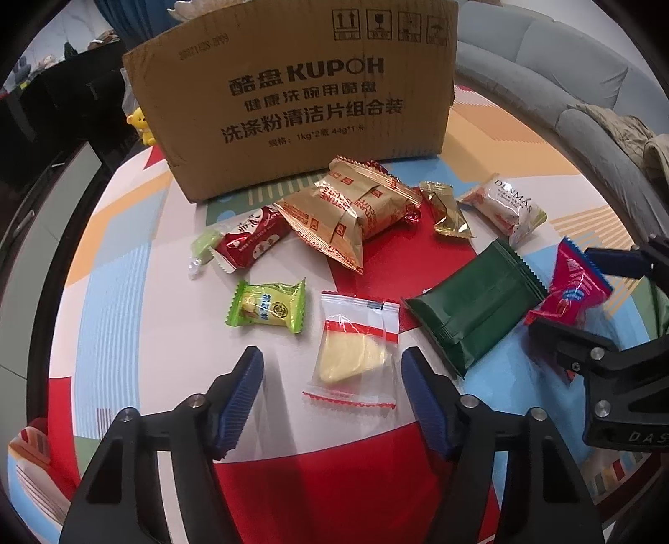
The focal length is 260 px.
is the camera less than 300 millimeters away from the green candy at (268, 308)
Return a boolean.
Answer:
True
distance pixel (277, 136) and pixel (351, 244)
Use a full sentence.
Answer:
A string stretched from pixel (277, 136) to pixel (351, 244) would measure 105 millimeters.
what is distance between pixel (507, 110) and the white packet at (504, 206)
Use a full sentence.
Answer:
The vector from pixel (507, 110) to the white packet at (504, 206) has a length of 1003 millimeters.
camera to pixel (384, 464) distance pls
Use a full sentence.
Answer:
The picture puts pixel (384, 464) at a depth of 99 millimeters.
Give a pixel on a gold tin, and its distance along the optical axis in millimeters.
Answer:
This image doesn't seem to have a gold tin in it.
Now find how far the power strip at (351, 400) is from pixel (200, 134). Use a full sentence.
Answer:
I don't see any power strip in this image.
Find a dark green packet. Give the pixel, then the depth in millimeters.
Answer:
(477, 312), 122 millimeters
